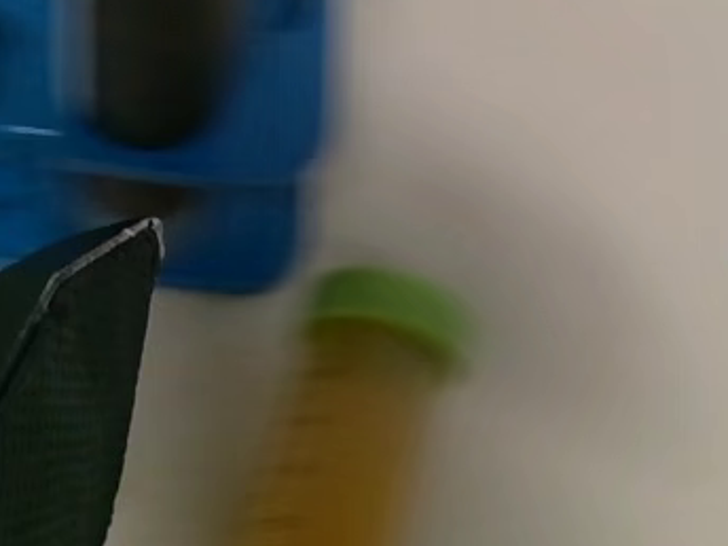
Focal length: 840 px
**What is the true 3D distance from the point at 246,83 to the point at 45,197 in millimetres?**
48

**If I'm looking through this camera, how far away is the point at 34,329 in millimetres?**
68

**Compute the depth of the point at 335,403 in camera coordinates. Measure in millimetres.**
156

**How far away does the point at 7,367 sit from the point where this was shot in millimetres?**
65

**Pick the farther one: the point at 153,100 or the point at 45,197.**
point at 45,197

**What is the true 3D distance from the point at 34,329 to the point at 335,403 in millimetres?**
92

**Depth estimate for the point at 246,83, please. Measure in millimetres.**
157

